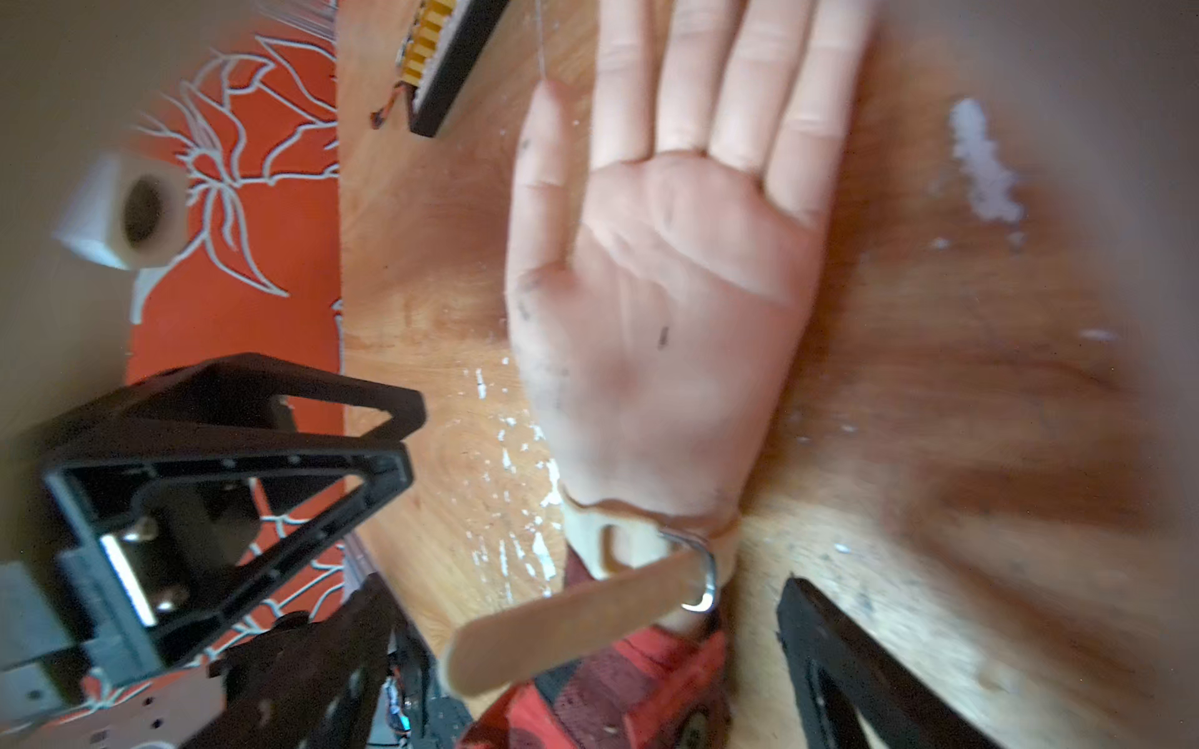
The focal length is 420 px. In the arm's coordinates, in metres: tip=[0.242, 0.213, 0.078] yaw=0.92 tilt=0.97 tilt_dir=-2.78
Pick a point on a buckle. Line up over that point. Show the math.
Buckle: at (703, 578)
Going straight down, the gripper lands at: (589, 604)
Error right in the picture ≈ 0.006 m
Error up in the picture ≈ -0.003 m
Picture right, in the arm's axes = (cos(yaw), sin(yaw)) = (cos(0.92), sin(0.92)) = (0.606, 0.796)
Picture up, in the arm's axes = (-sin(yaw), cos(yaw)) = (-0.796, 0.606)
Move = error right × picture right + error up × picture up = 0.006 × (0.606, 0.796) + (-0.003) × (-0.796, 0.606) = (0.006, 0.003) m
New position = tip + move = (0.242, 0.213) + (0.006, 0.003) = (0.248, 0.216) m
Length of the move = √(0.006² + 0.003²) = 0.007 m
Lined up before moving (within 0.02 m)? 0.007 < 0.02, so yes
